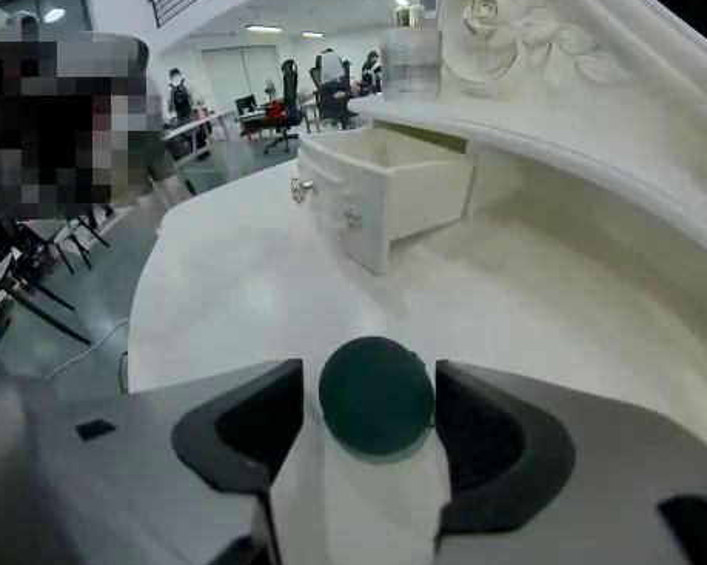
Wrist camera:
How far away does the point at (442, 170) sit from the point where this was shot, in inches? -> ~6 in
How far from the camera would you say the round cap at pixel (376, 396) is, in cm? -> ~9 cm
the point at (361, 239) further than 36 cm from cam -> No
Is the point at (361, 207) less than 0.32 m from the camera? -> Yes
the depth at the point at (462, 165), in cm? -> ~16 cm
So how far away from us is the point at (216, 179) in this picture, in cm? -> ~256 cm
